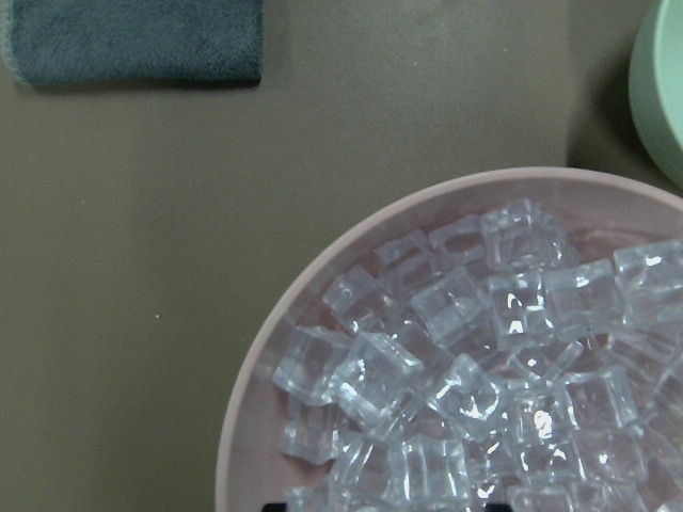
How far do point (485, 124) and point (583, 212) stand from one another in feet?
0.29

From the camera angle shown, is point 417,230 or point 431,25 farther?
point 431,25

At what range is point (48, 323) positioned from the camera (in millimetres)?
250

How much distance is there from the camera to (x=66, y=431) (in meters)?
0.25

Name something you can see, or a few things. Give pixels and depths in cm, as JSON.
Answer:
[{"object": "cubes", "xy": [480, 396], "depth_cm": 19.3}]

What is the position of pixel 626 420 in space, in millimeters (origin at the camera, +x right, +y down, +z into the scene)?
(110, 65, 191)

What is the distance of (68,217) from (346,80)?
6.21 inches

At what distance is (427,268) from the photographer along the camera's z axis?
0.19 m

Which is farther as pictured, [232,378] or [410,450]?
[232,378]

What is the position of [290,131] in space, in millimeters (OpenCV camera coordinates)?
(-27, -63, 252)

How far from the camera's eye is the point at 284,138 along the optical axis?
252 millimetres

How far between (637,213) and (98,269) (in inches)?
9.55

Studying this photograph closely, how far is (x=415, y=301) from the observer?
0.19 metres

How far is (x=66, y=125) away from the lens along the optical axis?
0.825 feet

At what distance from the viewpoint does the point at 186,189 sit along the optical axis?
25.1cm

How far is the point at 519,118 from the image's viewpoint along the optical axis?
25.2 cm

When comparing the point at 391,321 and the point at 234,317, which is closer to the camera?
the point at 391,321

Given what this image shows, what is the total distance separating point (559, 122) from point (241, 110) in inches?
6.40
